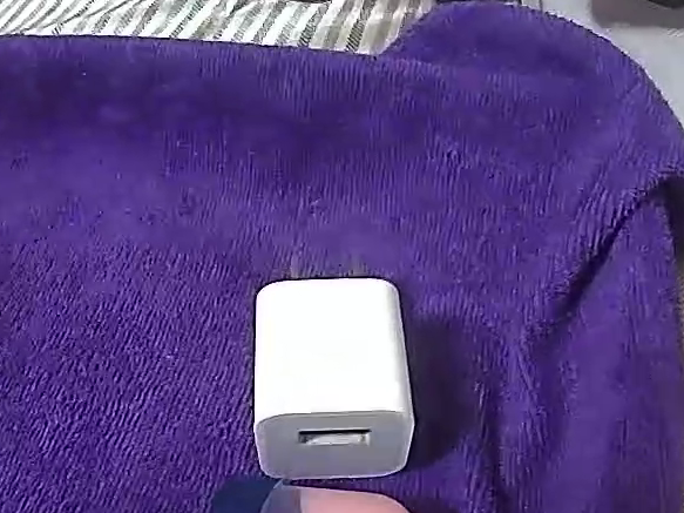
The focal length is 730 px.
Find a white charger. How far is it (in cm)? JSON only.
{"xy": [334, 412], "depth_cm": 11.8}
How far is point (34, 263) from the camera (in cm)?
17.1
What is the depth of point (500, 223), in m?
0.15
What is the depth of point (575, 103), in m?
0.14
